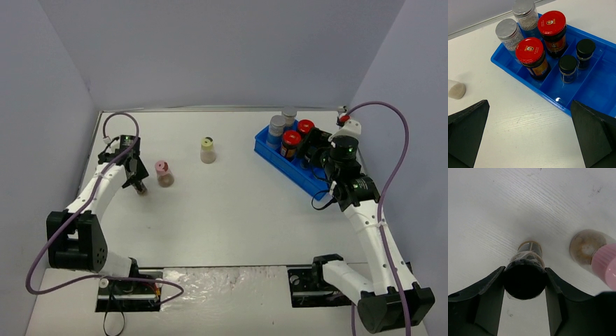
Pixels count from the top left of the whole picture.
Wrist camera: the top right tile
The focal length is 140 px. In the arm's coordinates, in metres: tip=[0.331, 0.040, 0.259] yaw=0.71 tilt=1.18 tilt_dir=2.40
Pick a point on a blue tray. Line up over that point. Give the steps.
Blue tray: at (614, 87)
Going straight down, the gripper lands at: (556, 118)
Error right in the picture: about 0.157 m
Error up in the picture: about 0.076 m
Picture right, in the arm's axes = (cos(yaw), sin(yaw)) = (cos(0.71), sin(0.71)) = (0.758, 0.652)
Picture up, in the arm's axes = (-sin(yaw), cos(yaw)) = (-0.652, 0.758)
Move = error right * picture right + error up * picture up = 0.157 * (0.758, 0.652) + 0.076 * (-0.652, 0.758) = (0.069, 0.160) m
New position = tip + move = (0.331, 0.040) + (0.069, 0.160) = (0.400, 0.200) m
Length of the move = sqrt(0.069^2 + 0.160^2) = 0.174 m
Lined up before the move (within 0.02 m)? 0.174 >= 0.02, so no
